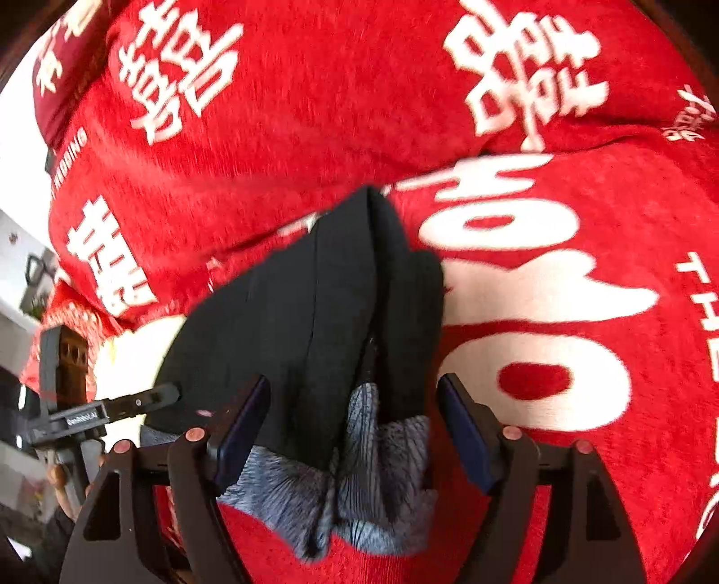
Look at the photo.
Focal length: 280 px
Input: distance from camera to point x=349, y=138? [metres]
Output: 0.247 m
Input: Tell me the distance from the viewpoint to point x=172, y=207. [metres]
Output: 0.357 m
Input: What's the range from the camera to point x=304, y=340? [metres]
Output: 0.147 m
Input: Could you check if point x=504, y=351 is closer to the camera than 0.2 m?
Output: yes
Input: Camera-to-point x=431, y=203 range? [metres]
Output: 0.258 m
Input: Find the distance between point x=304, y=340 and point x=172, y=207. [metres]
Output: 0.383 m
